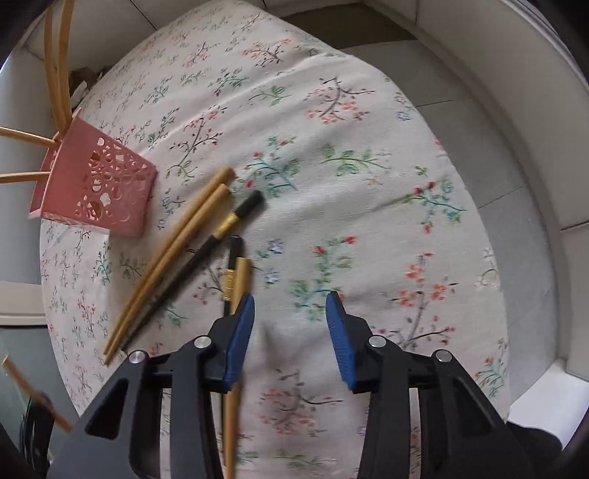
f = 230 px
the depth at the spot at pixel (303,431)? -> 11.4 centimetres
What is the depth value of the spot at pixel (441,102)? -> 41.8 centimetres
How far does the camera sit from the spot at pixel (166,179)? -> 16.8 centimetres
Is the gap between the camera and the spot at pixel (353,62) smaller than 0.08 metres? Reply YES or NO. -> NO
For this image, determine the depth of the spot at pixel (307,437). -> 11.2 centimetres
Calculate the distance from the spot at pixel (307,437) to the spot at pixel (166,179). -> 22.8 centimetres
